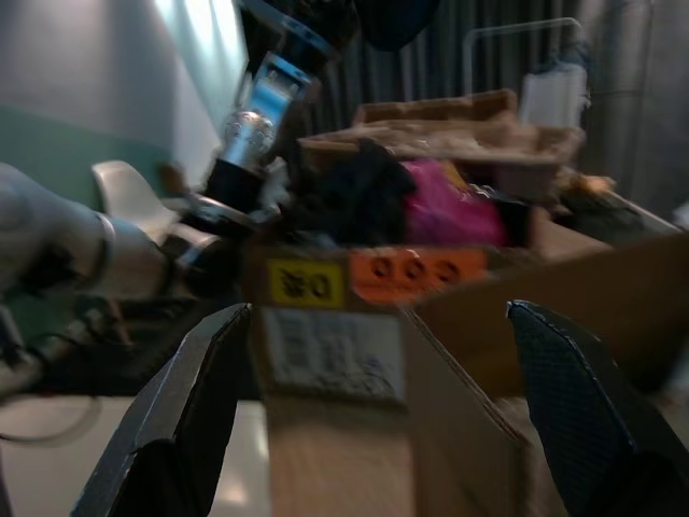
How far is the spot at pixel <167, 251> away from the spot at pixel <394, 278> (centimetres)?
20.7 centimetres
How far back from the lens is the spot at pixel <167, 251> (centimetres)?
39.0 centimetres
In this picture, how far from the camera is the spot at pixel <336, 29> (centimetres)?
39.4 centimetres
Looking at this photo, is the spot at pixel <123, 431> farther from the camera than the spot at pixel <426, 280>? Return a boolean.
false
Not the pixel distance, the real one: how far is the spot at pixel <426, 280> from the spot at pixel <336, 29> (centimetres)?
24.1 centimetres
Looking at this photo, what's the depth of the spot at pixel <394, 278> (centimetres)?
40.6 centimetres
Give me the depth of the spot at pixel <131, 292>. (in centimetres)
36.7 centimetres
